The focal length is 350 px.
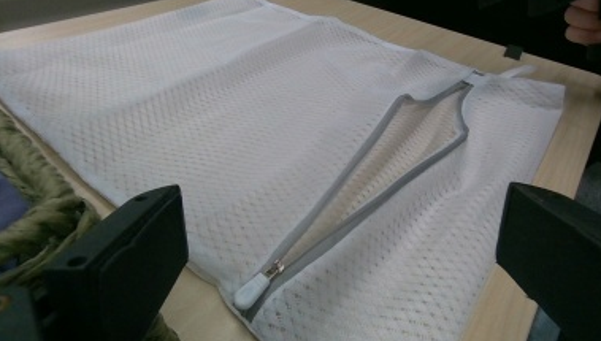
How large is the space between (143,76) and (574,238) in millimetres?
388

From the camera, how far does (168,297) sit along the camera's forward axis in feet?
0.621

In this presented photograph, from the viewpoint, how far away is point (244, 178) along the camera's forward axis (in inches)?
10.26

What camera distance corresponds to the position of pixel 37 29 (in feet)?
1.450

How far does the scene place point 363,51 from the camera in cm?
43.7

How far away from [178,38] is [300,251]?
35.2 cm

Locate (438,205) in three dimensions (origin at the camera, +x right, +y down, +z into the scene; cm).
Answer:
(10.2, 2.6, 25.0)

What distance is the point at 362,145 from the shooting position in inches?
11.62

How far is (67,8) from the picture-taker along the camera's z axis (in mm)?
1324

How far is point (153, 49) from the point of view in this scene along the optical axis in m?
0.415

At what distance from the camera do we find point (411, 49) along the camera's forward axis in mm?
447

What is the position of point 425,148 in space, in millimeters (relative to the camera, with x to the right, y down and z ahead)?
(110, -19, 299)

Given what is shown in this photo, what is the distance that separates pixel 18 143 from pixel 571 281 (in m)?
0.137

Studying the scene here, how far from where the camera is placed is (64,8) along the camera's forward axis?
1.318 meters

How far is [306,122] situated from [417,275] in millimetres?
169

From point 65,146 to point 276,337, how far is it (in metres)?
0.222

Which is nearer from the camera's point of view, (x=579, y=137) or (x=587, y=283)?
(x=587, y=283)

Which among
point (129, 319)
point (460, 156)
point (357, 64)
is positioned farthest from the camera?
point (357, 64)

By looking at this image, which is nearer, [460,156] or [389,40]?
[460,156]

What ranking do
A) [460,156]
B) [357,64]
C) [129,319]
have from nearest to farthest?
[129,319], [460,156], [357,64]

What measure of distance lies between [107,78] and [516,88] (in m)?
0.437

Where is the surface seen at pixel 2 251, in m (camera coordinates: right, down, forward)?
(-0.056, 0.015, 0.065)
